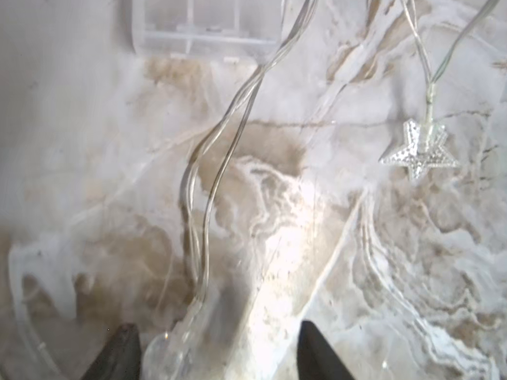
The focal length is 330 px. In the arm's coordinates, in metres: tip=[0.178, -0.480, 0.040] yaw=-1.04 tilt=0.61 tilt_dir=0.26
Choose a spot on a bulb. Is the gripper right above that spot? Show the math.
Bulb: at (163, 355)
Spot straight below the gripper: (208, 310)
Error right in the picture ≈ -0.016 m
Error up in the picture ≈ -0.013 m
Picture right, in the arm's axes = (cos(yaw), sin(yaw)) = (cos(-1.04), sin(-1.04)) = (0.506, -0.862)
Picture up, in the arm's axes = (-sin(yaw), cos(yaw)) = (0.862, 0.506)
Move = error right · picture right + error up · picture up = -0.016 · (0.506, -0.862) + (-0.013) · (0.862, 0.506) = (-0.019, 0.007) m
New position = tip + move = (0.178, -0.480) + (-0.019, 0.007) = (0.159, -0.473) m
Distance to move = √((-0.019)² + 0.007²) = 0.02025 m
Lined up (within 0.02 m)? 0.02025 ≥ 0.02, so no
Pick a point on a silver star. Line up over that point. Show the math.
Silver star: at (420, 150)
Spot straight below the gripper: (208, 310)
Error right in the picture ≈ 0.090 m
Error up in the picture ≈ 0.057 m
Picture right, in the arm's axes = (cos(yaw), sin(yaw)) = (cos(-1.04), sin(-1.04)) = (0.506, -0.862)
Picture up, in the arm's axes = (-sin(yaw), cos(yaw)) = (0.862, 0.506)
Move = error right · picture right + error up · picture up = 0.090 · (0.506, -0.862) + 0.057 · (0.862, 0.506) = (0.095, -0.049) m
New position = tip + move = (0.178, -0.480) + (0.095, -0.049) = (0.273, -0.529) m
Distance to move = √(0.095² + (-0.049)²) = 0.107 m
Lined up before the move (within 0.02 m)? 0.107 ≥ 0.02, so no
